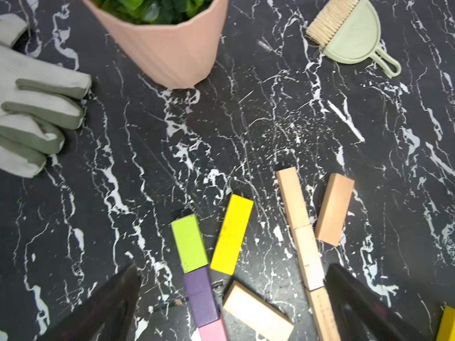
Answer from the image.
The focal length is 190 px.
**Can you estimate how wide the purple block @ (199, 289) actually is, in centimeters? Just the number.**
3.0

**Please work out how wide the tan block @ (333, 211) is. Use centimeters. Just the number.**
3.6

**How wide is the lime green block @ (187, 236), for grasping purposes, in centimeters? Just the number.**
3.1

